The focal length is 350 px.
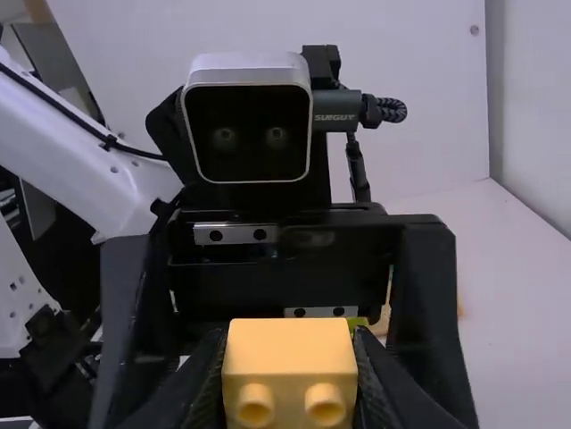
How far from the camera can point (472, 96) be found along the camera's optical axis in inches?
27.50

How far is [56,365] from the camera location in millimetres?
376

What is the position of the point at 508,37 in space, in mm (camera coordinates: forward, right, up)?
(633, 405, 330)

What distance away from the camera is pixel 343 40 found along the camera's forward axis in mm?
657

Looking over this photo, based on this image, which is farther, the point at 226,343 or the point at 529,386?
the point at 529,386

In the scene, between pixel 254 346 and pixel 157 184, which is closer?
pixel 254 346

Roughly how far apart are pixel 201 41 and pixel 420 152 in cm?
50.1

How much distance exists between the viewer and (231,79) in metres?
0.106

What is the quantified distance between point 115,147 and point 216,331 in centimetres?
21.3

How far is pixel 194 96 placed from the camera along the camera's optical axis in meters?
0.108

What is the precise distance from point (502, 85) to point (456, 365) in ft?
2.486

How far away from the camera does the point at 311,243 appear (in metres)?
0.145

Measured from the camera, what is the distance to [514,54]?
24.65 inches

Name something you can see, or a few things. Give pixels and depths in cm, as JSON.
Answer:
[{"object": "yellow block", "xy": [289, 349], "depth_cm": 8.4}]

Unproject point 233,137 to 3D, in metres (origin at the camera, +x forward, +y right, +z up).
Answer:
(0.116, -0.018, 0.027)

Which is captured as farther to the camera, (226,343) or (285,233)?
(285,233)

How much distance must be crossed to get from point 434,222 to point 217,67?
0.319ft

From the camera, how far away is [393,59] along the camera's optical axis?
671 millimetres
